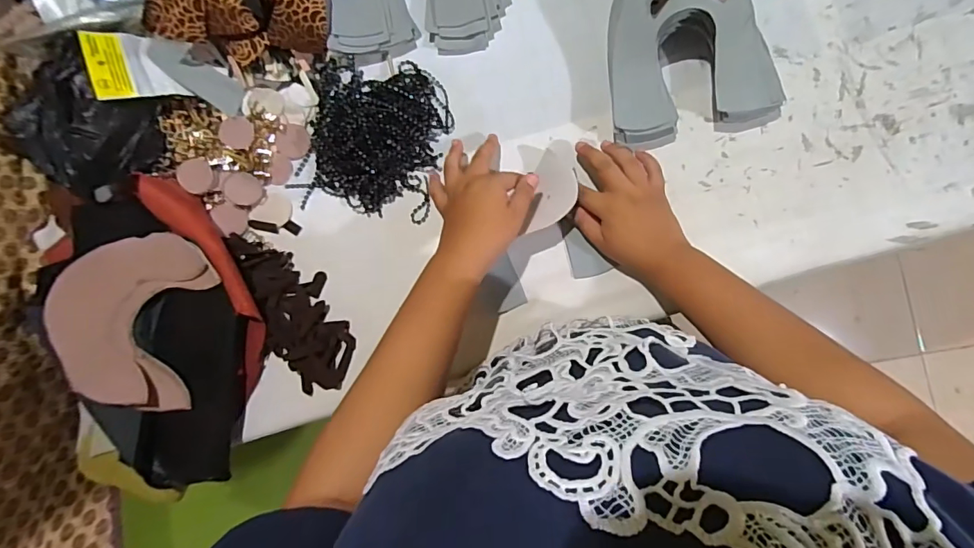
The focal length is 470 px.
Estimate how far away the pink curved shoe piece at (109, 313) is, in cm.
46.7
